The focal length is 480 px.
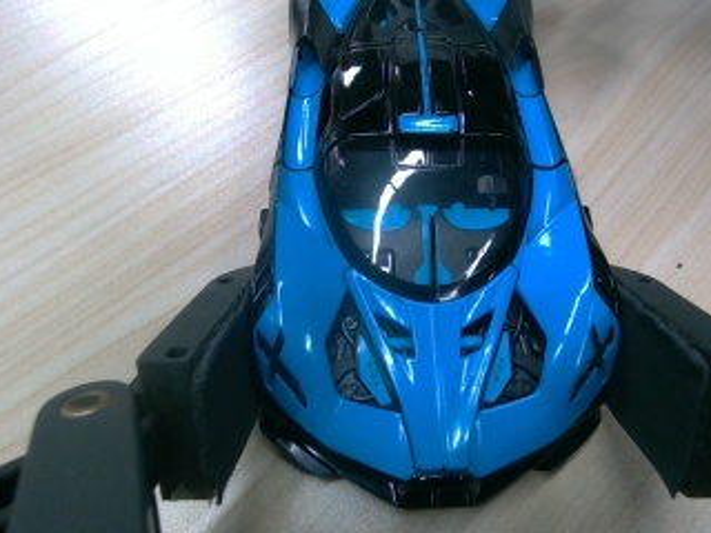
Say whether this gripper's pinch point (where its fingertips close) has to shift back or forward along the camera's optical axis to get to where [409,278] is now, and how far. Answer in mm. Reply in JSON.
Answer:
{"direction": "back", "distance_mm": 32}

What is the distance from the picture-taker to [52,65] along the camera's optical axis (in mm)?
163

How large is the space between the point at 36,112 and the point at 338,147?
11.6 cm

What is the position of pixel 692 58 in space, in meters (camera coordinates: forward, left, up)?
(0.153, -0.112, 0.069)

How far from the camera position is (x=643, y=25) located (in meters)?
0.162

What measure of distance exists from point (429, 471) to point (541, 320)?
1.15 inches

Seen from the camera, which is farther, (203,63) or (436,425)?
(203,63)

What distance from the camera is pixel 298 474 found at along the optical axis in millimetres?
96

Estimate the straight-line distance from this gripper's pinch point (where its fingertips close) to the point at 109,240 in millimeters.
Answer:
81

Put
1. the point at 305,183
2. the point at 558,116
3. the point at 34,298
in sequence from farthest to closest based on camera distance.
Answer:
the point at 558,116 → the point at 34,298 → the point at 305,183

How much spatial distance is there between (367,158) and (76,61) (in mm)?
131

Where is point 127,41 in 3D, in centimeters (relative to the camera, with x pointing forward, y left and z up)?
(16.8, 7.7, 7.7)

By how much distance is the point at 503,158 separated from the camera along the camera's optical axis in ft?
0.282

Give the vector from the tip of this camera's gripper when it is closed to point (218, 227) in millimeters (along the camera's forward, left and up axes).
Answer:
(14, 51, 18)

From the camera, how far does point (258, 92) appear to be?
0.152 metres

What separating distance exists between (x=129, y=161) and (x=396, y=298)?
10.0 centimetres

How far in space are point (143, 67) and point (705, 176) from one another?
17.4 centimetres

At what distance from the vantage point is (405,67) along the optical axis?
0.298 ft

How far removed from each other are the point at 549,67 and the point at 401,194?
0.334 ft

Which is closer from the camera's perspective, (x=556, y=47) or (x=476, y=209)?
(x=476, y=209)

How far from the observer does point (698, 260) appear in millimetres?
115

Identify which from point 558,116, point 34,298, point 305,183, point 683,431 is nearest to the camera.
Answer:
point 683,431

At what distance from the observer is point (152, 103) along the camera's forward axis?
152 millimetres

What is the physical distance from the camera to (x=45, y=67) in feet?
0.533

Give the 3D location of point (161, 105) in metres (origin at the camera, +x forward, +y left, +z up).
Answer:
(0.151, 0.059, 0.050)

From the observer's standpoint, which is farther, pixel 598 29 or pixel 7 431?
pixel 598 29

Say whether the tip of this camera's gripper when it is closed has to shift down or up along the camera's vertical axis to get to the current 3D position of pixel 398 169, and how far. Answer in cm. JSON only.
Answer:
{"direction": "up", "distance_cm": 2.5}
